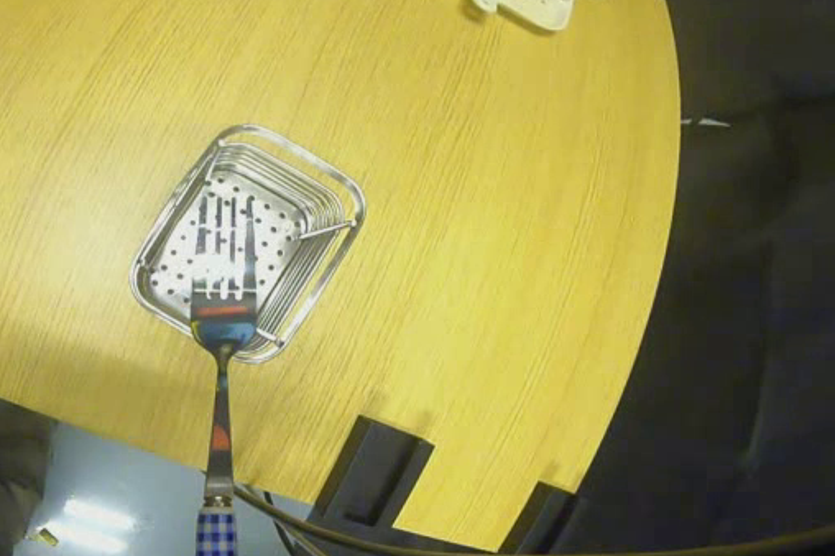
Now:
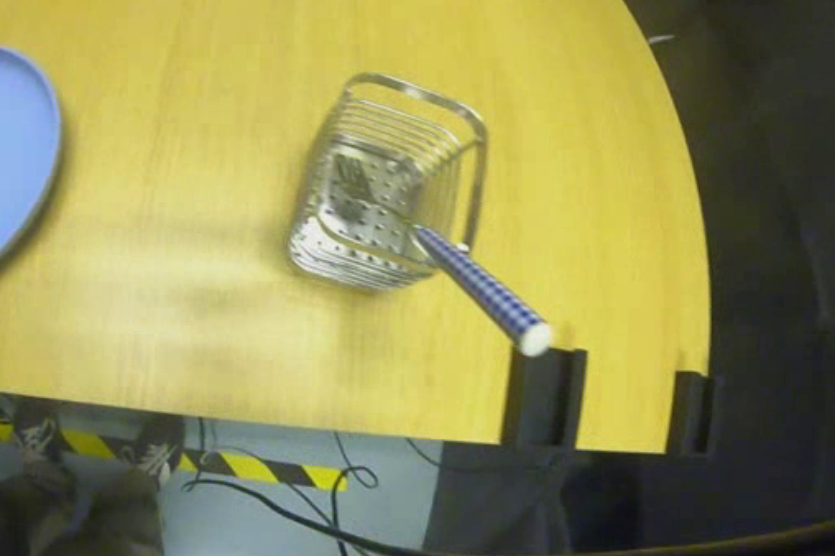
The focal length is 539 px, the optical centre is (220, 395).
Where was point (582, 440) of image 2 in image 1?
[401, 523]
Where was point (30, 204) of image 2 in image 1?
out of view
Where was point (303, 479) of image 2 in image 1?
hidden
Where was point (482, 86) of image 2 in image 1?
[441, 136]
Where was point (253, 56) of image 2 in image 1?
[197, 57]
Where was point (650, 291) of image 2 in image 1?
[542, 392]
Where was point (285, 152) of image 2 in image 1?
[183, 169]
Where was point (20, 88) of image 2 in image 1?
out of view
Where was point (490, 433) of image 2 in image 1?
[307, 494]
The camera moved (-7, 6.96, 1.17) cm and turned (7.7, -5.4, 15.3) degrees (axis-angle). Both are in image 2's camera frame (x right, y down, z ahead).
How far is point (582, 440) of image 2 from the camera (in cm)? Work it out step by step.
Match in image 1: (401, 523)
Lens distortion: too large to triangulate
Estimated depth ≈ 32.6 cm
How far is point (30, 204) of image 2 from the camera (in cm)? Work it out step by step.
Match in image 1: out of view, so can't triangulate
Estimated depth ≈ 28.2 cm
